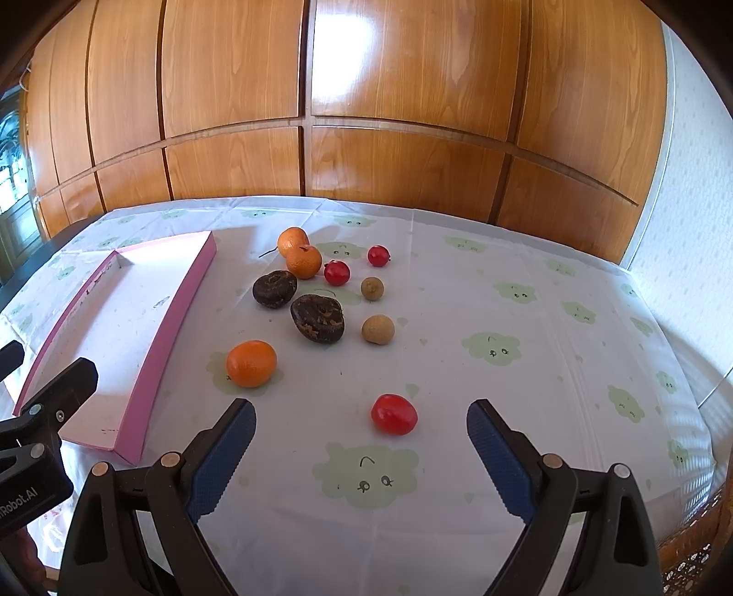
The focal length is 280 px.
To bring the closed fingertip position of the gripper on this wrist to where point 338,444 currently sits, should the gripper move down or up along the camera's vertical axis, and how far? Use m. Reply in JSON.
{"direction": "down", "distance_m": 0.046}

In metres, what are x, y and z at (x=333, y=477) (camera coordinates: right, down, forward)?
(-0.017, 0.098, 0.156)

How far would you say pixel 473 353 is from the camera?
24.5 cm

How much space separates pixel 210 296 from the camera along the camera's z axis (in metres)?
0.27

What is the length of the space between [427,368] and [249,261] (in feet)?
0.81

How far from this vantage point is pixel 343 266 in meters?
0.30

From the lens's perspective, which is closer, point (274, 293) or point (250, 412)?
point (250, 412)

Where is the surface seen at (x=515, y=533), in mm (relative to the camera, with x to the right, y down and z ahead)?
(101, 140, 123)

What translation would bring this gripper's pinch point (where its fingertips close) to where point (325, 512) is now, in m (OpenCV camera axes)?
(-0.022, 0.077, 0.008)

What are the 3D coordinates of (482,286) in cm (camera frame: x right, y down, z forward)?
(15.1, -4.1, 32.4)

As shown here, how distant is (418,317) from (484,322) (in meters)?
0.07

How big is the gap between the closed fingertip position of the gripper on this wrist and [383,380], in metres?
0.09

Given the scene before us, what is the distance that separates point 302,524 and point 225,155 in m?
0.64

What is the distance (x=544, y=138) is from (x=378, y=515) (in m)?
0.59

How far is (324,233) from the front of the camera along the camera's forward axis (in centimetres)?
39.1

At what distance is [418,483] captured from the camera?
0.15m

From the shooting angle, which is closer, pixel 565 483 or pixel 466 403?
pixel 565 483

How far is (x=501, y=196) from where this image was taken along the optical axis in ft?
1.50

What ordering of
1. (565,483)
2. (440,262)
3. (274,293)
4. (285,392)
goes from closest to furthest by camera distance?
1. (565,483)
2. (285,392)
3. (274,293)
4. (440,262)

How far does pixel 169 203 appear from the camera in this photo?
517 millimetres

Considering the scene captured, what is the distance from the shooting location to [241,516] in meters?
0.13

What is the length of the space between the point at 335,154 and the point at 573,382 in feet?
1.69

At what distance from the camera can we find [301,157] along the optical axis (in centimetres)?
47.8

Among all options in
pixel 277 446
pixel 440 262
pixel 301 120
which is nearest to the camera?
pixel 277 446

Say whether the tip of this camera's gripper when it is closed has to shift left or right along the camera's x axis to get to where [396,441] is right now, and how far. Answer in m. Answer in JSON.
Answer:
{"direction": "right", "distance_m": 0.024}

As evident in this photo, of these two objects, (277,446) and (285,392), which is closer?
(277,446)

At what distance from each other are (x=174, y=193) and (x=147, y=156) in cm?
14.4
